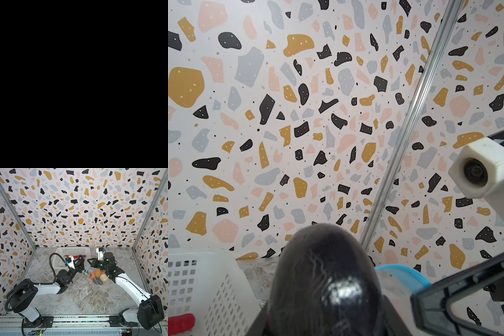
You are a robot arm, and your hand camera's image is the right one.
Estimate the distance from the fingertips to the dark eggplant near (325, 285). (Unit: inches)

1.5

